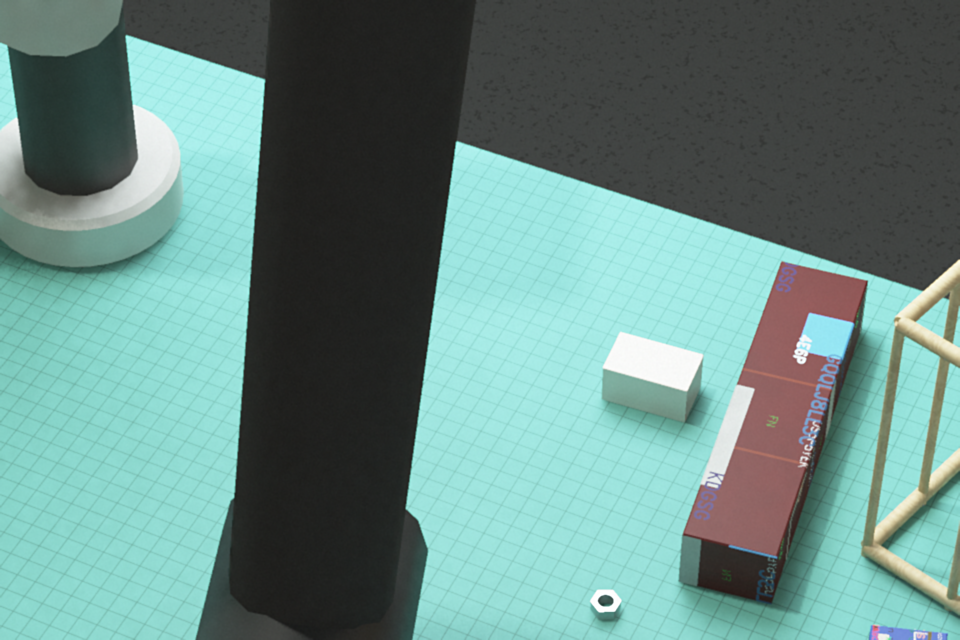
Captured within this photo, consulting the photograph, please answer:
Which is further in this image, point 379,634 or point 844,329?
point 844,329

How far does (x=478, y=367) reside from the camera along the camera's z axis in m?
1.551

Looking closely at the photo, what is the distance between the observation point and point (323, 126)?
3.411 ft

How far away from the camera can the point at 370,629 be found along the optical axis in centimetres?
125.5

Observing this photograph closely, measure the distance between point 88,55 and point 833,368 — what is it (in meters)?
0.414

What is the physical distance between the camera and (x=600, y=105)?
8.759 feet

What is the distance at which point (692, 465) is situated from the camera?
4.933 ft

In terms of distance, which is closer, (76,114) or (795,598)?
(795,598)

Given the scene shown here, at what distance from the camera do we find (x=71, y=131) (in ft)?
5.112

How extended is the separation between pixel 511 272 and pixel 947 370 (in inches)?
11.10

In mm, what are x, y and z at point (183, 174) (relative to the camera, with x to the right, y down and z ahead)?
(-166, -81, 1655)

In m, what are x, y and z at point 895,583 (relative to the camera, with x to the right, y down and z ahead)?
(0.203, 0.129, 1.450)

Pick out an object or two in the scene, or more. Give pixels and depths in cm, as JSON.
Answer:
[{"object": "nut", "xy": [603, 611], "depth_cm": 142.8}]

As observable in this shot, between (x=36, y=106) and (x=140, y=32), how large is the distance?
120.0 cm

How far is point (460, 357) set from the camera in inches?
61.27

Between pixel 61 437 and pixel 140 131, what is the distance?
201 mm

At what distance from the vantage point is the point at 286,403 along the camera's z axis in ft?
3.766
